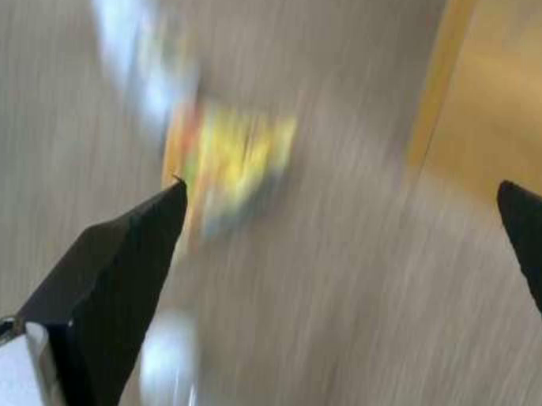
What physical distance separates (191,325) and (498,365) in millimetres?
273

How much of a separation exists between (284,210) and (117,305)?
1.029ft

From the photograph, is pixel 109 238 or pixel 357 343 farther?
pixel 357 343

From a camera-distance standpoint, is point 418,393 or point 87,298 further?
point 418,393

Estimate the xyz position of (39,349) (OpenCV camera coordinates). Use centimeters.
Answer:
(-4.1, 2.0, 7.4)

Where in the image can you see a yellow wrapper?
(245, 165)

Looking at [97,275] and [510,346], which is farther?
[510,346]

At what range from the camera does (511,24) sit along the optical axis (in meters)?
0.367

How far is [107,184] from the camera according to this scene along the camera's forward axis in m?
0.421

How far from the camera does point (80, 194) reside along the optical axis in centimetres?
41.7

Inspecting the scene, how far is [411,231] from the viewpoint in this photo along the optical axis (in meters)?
0.383

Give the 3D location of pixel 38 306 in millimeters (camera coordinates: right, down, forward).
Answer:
(-45, 15, 81)

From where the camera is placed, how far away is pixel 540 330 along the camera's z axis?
0.333 m

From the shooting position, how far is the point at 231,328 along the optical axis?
13.70 inches

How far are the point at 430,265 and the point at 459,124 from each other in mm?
109

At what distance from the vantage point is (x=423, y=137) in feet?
1.060

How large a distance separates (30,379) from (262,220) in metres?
0.328

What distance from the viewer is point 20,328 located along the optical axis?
3.03 inches
